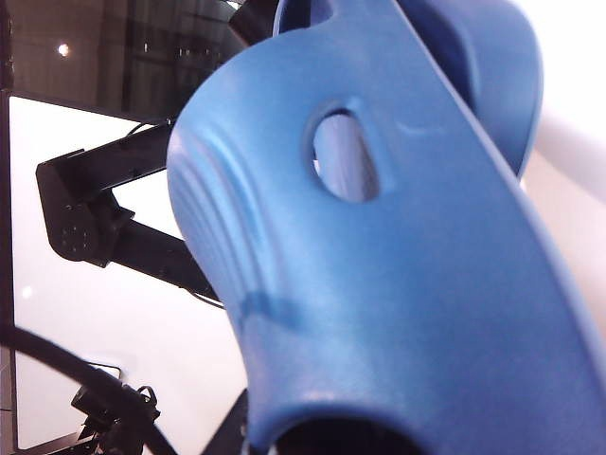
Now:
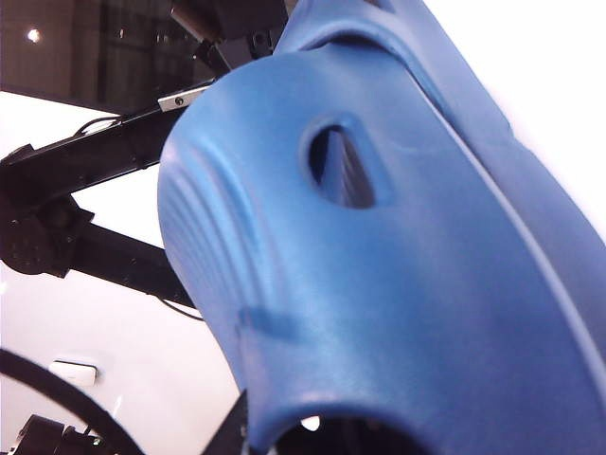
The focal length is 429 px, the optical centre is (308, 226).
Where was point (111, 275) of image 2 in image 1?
[147, 268]
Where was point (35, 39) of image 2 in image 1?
[64, 53]
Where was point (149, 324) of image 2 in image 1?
[171, 327]
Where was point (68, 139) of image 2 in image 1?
[110, 144]
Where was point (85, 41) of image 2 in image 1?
[111, 55]
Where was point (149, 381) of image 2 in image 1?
[170, 383]
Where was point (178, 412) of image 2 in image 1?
[198, 415]
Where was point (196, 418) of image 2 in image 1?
[215, 421]
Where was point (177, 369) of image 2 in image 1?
[198, 371]
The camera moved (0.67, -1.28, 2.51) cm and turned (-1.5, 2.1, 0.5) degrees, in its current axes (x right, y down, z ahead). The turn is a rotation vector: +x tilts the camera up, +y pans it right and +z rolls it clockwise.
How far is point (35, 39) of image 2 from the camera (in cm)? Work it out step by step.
Same point in image 1: (64, 53)
Lens distortion: small
Corrected for the turn = (64, 53) rotated by (1.5, -2.1, -0.5) degrees = (38, 38)
Disparity in x = 38 - 35 = 3 px, too small to triangulate
Depth by eye ~ 315.0 cm
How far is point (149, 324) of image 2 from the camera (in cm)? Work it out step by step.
Same point in image 1: (171, 327)
Lens distortion: small
Corrected for the turn = (171, 327) rotated by (1.5, -2.1, -0.5) degrees = (155, 318)
Disparity in x = 155 - 149 = 6 px, too small to triangulate
Depth by eye ~ 111.2 cm
